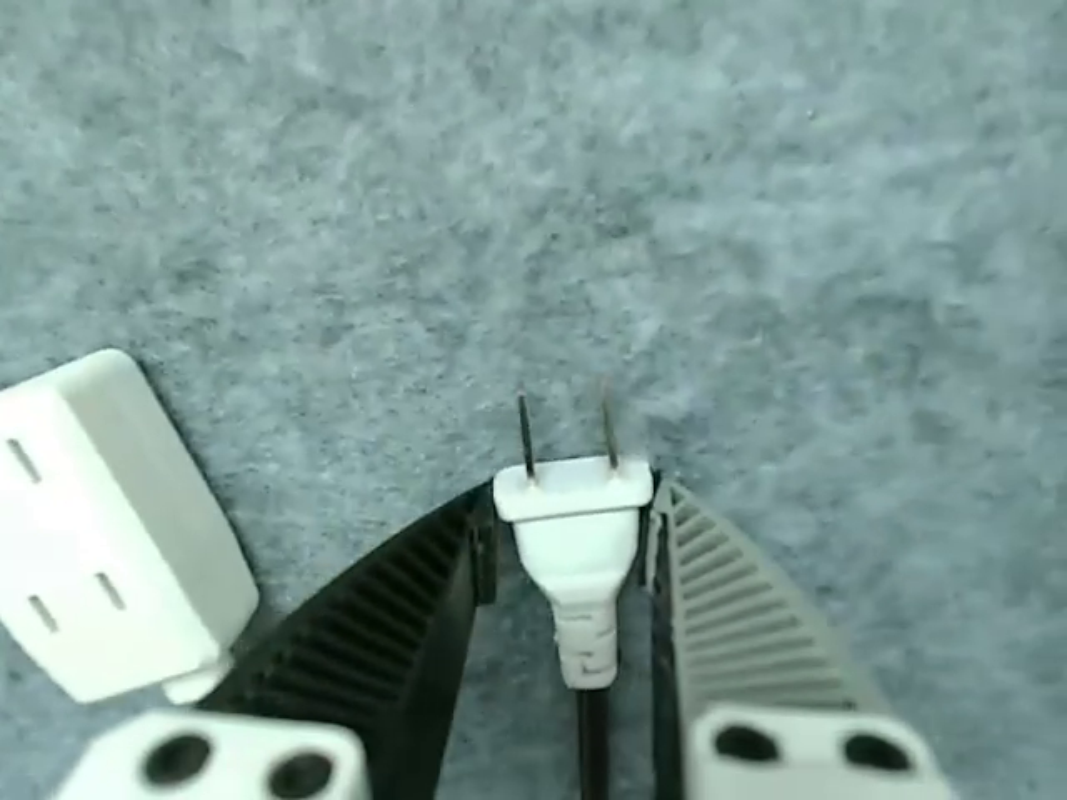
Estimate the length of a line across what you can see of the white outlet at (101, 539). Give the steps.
Physical size ~ 4.9 cm
Endpoints: (35, 377), (160, 680)
Size in pixels = sqrt((160 - 35)**2 + (680 - 377)**2) = 328 px
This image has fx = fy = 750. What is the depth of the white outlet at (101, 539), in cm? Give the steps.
Depth = focal length * physical size / size in pixels = 750 * 4.9 / 328 = 11.2 cm
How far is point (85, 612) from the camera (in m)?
0.112
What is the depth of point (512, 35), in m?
0.101
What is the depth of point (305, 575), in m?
0.131
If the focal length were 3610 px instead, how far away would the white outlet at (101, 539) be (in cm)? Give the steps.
Depth = focal length * physical size / size in pixels = 3610 * 4.9 / 328 = 53.9 cm
